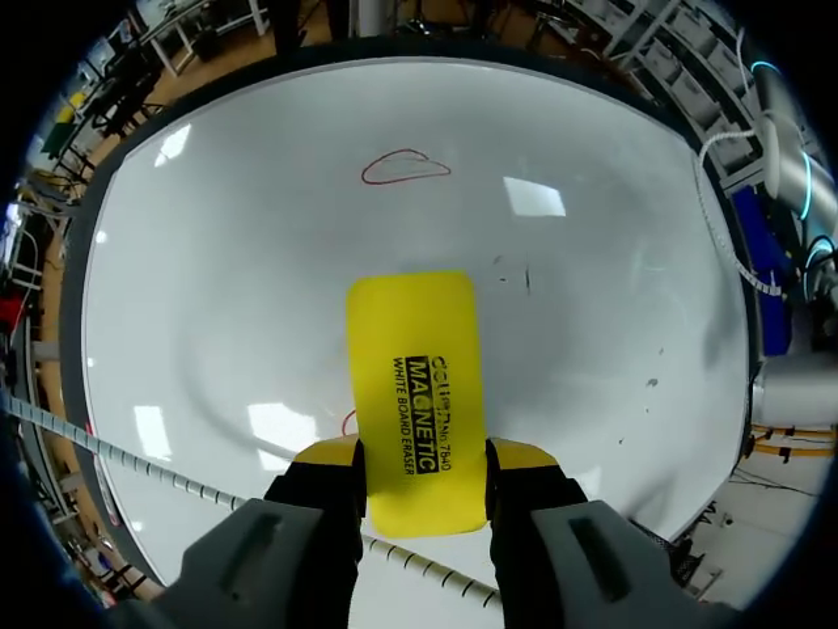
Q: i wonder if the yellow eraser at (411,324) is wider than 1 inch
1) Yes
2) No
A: 1)
